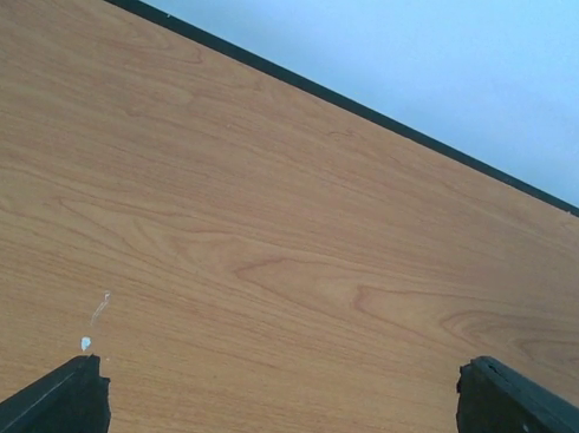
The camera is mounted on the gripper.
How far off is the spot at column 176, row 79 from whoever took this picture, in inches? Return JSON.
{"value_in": 15.8}
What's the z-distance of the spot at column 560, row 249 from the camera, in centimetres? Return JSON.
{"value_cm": 55.0}
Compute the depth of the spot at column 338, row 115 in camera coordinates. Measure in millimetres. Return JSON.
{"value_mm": 474}
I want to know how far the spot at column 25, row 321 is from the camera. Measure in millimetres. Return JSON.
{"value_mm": 274}
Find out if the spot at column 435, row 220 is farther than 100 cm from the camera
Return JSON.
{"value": false}
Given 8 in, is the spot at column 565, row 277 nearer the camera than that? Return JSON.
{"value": false}
